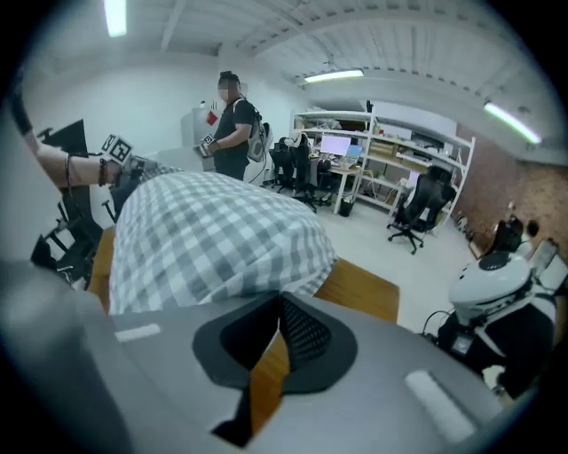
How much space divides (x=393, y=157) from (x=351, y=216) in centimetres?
142.4

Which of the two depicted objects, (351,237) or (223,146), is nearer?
(223,146)

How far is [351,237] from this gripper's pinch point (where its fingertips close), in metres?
1.722

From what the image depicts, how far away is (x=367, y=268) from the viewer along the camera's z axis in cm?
117.1

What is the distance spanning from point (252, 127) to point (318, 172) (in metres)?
1.169

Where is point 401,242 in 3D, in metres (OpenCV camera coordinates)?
(1.664, 0.237, 1.517)

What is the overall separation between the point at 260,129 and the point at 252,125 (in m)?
0.135

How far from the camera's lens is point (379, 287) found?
0.772 ft

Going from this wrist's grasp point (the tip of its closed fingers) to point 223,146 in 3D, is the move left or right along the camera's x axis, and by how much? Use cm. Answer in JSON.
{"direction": "left", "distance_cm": 44.8}

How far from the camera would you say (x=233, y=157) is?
39.25 inches

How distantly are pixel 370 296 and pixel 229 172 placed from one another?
3.968ft

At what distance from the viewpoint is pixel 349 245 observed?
1.459 metres

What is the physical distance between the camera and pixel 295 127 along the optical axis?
9.689ft

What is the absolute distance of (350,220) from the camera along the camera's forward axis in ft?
6.365

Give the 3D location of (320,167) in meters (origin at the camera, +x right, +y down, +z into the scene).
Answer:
(0.534, -0.845, 1.790)

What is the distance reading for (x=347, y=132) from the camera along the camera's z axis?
2202 millimetres

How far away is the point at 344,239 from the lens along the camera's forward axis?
1.535 meters

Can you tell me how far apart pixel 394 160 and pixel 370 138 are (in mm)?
605

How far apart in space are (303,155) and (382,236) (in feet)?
5.186

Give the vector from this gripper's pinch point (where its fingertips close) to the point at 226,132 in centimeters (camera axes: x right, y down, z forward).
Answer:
(-44.7, -79.7, 78.3)

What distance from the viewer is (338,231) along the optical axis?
1.668 metres

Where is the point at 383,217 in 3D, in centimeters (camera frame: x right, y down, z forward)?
(182.0, -14.8, 209.3)

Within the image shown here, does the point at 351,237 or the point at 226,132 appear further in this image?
the point at 351,237
